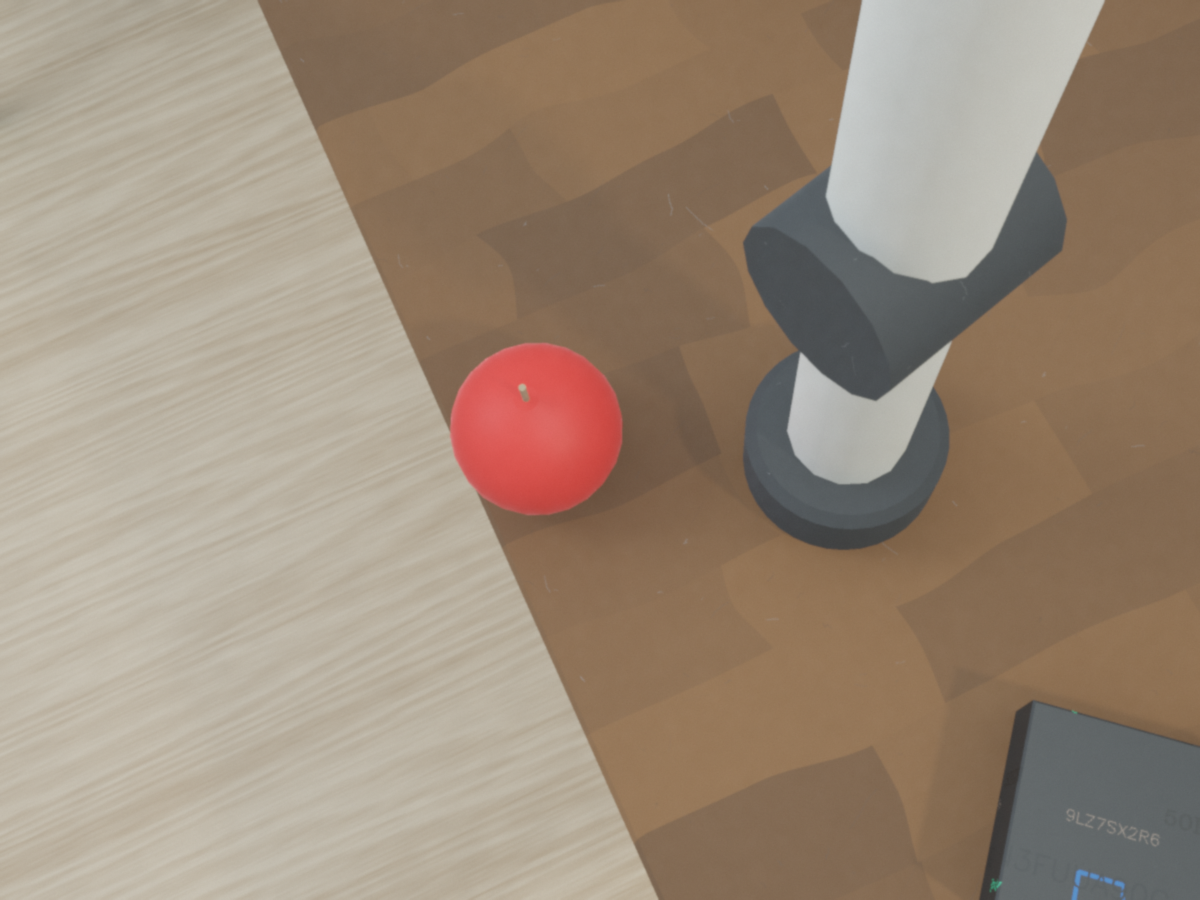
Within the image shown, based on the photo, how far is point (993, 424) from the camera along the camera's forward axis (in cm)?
48.6

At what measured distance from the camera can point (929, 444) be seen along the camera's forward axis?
0.45 m

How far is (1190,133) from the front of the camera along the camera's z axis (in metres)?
0.52

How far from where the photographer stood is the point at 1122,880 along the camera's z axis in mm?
401

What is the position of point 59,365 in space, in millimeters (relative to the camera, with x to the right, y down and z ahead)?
(-547, -86, 1282)

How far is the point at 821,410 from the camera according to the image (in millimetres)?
397

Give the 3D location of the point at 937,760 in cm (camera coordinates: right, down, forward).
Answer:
(11.8, 10.9, 44.4)

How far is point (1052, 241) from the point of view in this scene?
0.32m

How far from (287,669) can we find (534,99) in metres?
0.74

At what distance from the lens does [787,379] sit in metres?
0.46

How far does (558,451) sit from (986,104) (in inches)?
9.07

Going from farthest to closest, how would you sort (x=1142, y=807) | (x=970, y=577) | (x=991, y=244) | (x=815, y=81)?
(x=815, y=81), (x=970, y=577), (x=1142, y=807), (x=991, y=244)

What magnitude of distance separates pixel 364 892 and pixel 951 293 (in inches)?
36.41

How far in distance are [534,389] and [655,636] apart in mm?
103

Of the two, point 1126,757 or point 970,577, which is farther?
point 970,577

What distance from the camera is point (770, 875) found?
1.429 feet

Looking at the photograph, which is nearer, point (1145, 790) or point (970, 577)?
point (1145, 790)

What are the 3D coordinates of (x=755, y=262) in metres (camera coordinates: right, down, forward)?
(0.041, -0.050, 0.335)

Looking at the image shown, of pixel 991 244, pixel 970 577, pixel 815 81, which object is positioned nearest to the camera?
pixel 991 244

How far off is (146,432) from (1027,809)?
1031 mm

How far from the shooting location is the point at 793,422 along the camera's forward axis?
437 millimetres

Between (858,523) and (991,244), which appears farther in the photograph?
(858,523)

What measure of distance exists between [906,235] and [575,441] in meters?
0.18
